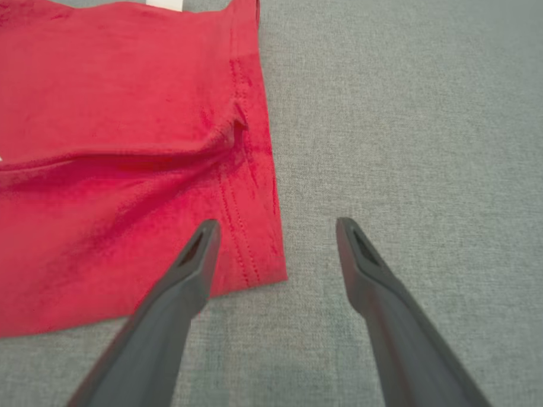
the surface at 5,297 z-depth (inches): 4.8
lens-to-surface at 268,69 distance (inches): 8.0
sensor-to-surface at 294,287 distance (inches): 5.5
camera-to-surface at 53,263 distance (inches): 5.1
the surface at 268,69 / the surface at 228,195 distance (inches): 4.1
